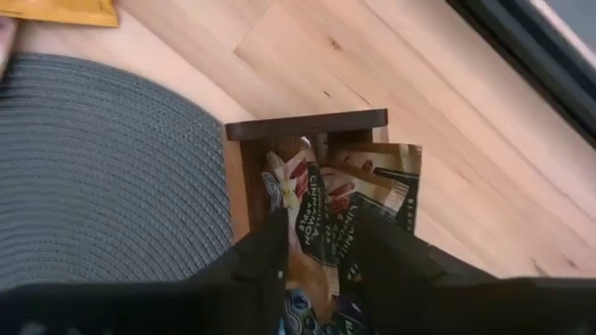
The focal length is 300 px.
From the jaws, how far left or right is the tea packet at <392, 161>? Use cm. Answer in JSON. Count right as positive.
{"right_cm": 3}
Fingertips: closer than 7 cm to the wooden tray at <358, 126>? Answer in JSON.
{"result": true}
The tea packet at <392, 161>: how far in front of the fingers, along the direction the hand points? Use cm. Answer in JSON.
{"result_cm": 2}
